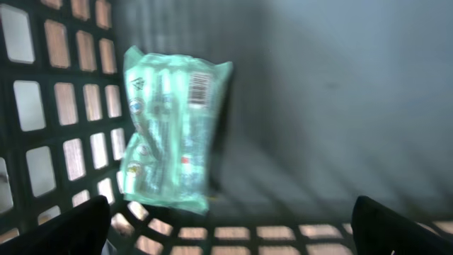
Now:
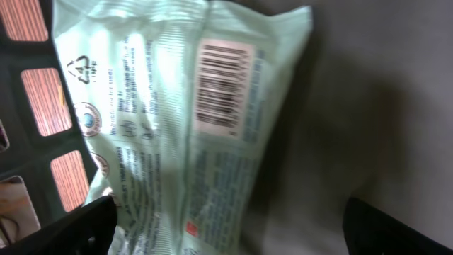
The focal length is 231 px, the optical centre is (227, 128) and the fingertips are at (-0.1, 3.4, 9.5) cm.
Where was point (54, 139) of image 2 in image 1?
[94, 123]
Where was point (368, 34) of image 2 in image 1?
[253, 72]
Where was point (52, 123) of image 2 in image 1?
[94, 115]
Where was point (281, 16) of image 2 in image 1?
[220, 65]
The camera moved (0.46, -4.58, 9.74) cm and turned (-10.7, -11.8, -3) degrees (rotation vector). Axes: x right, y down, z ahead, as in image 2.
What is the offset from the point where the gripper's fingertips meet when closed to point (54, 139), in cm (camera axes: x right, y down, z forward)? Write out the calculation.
In image 1: (94, 123)
Lens distortion: small
With the camera's turn undone = (94, 123) rotated by (10.7, 11.8, 3) degrees = (151, 76)
Disparity in x = 151 - 54 = 97 px
Pixels from centre = 151 - 227 = -76 px
Depth = (focal length × move right - pixels from centre × move ahead) / disparity = (231 × 0.46 - (-76) × 9.74) / 97 = (106.26 - (-740.24)) / 97 = 846.5 / 97 = 8.7 cm
Right of the camera = (x - centre x) × depth / focal length = (54 - 227) × 8.7 / 231 = -6.5 cm
Down from the camera = (y - centre y) × depth / focal length = (139 - 128) × 8.7 / 231 = 0.4 cm
From the fingertips = (right, down, depth) - fingertips = (-6.5, 0.4, 8.7) - (-0.1, 3.4, 9.5) = (-6.4, -3.0, -0.8) cm
Between the fingers? no
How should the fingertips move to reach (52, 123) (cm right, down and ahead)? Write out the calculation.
In image 1: (94, 115)
Lens distortion: small
With the camera's turn undone = (94, 115) rotated by (10.7, 11.8, 3) degrees = (150, 68)
Disparity in x = 150 - 52 = 98 px
Pixels from centre = 150 - 227 = -77 px
Depth = (focal length × move right - pixels from centre × move ahead) / disparity = (231 × 0.46 - (-77) × 9.74) / 98 = (106.26 - (-749.98)) / 98 = 856.24 / 98 = 8.7 cm
Right of the camera = (x - centre x) × depth / focal length = (52 - 227) × 8.7 / 231 = -6.6 cm
Down from the camera = (y - centre y) × depth / focal length = (123 - 128) × 8.7 / 231 = -0.2 cm
From the fingertips = (right, down, depth) - fingertips = (-6.6, -0.2, 8.7) - (-0.1, 3.4, 9.5) = (-6.5, -3.6, -0.8) cm
Between the fingers? no
